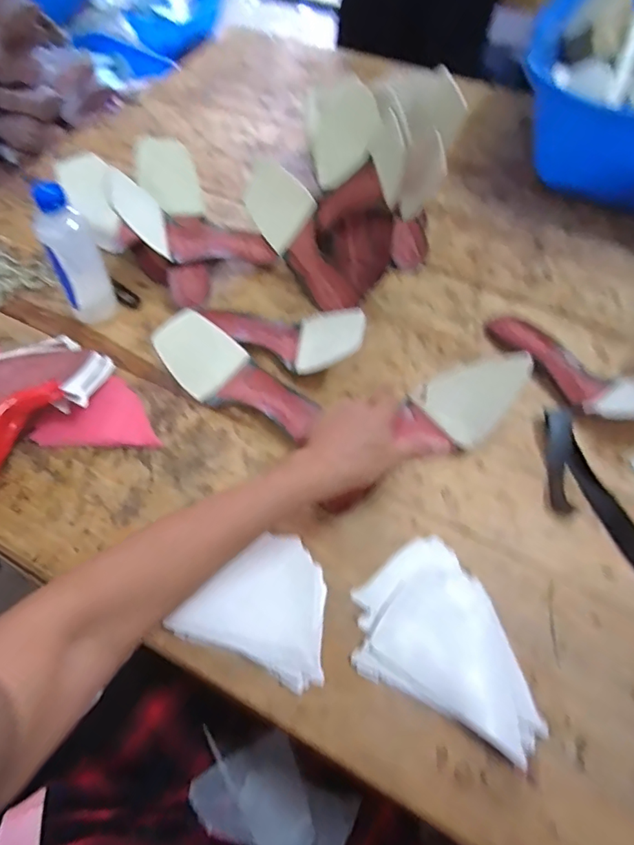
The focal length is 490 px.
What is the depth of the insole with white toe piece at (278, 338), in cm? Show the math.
Edges: (200, 314), (364, 313)
Real span ≈ 20.4 cm
Span in pixels = sqrt((364 - 200)^2 + (314 - 313)^2) = 164 px
Distance = focal length * real span / span in pixels = 490 * 20.4 / 164 = 61.0 cm
